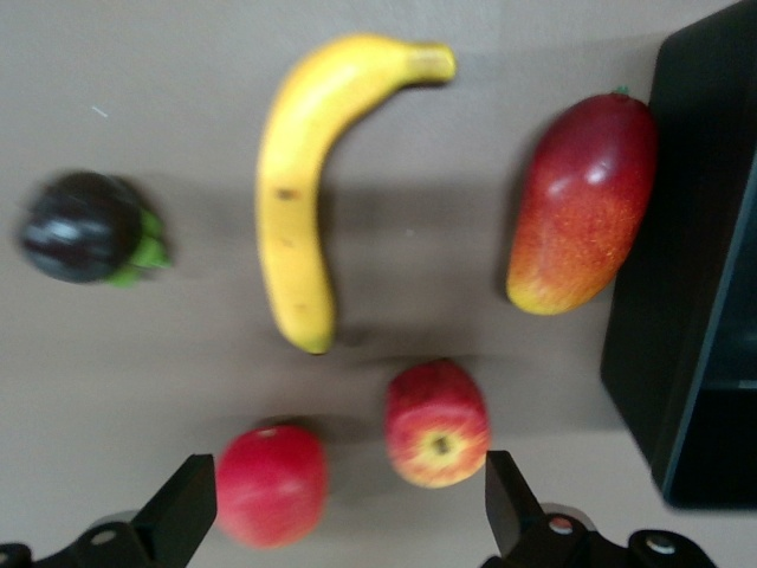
How wide is the apple @ column 438, row 432 where the fingers would close on it?
a) 55.9 cm b) 6.1 cm c) 12.7 cm d) 26.7 cm
b
Does the plain red fruit @ column 593, row 168 have a width larger than 2.4 cm?
a) No b) Yes
b
Along its longest axis, how long is the plain red fruit @ column 593, row 168?
a) 16.0 cm b) 11.4 cm
b
Depth of the banana @ column 353, row 73 from the viewer?
a) 22.1 cm b) 37.5 cm c) 13.1 cm
a
